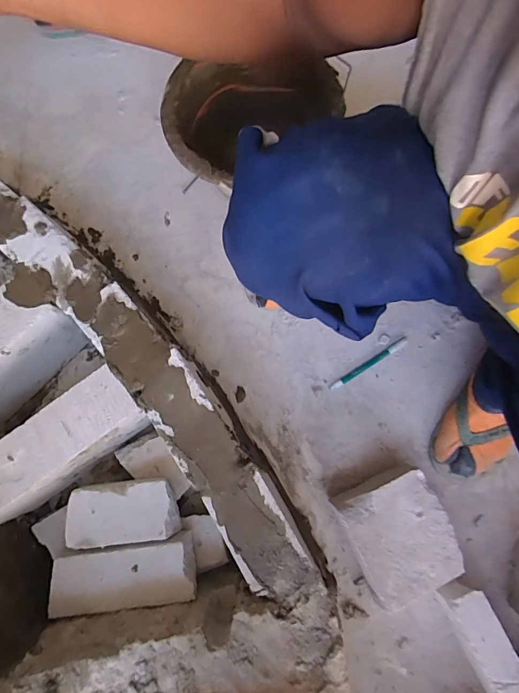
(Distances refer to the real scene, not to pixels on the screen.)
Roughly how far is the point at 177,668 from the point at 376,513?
0.294 metres

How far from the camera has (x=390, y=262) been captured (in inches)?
9.87

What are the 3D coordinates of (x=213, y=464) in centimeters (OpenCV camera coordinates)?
(-5.6, 14.2, 48.0)

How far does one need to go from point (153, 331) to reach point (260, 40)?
0.330 meters

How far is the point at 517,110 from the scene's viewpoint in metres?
0.208

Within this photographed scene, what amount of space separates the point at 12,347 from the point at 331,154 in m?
0.490

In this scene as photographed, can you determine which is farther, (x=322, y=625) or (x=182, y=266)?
(x=182, y=266)

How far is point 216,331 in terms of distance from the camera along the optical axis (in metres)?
0.674

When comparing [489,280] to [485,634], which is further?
[485,634]

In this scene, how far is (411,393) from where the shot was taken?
2.094 feet

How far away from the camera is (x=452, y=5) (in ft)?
0.640

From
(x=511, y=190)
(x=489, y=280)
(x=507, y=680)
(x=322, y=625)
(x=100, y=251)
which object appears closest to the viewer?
(x=511, y=190)

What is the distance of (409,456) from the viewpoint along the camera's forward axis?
61.5 cm

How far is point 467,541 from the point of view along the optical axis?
588mm

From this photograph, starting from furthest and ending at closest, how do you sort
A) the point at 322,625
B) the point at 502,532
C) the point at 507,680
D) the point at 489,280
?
the point at 502,532 > the point at 507,680 > the point at 322,625 > the point at 489,280

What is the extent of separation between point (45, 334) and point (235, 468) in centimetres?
33.3

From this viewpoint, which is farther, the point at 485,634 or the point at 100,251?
the point at 100,251

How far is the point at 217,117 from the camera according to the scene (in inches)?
26.70

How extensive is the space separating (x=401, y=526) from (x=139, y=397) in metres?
0.385

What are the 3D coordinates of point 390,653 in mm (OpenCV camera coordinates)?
(188, 439, 567)

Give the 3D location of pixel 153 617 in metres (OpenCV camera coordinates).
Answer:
(-0.129, 0.330, 0.484)

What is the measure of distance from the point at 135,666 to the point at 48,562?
223 mm

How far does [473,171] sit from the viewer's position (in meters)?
0.249
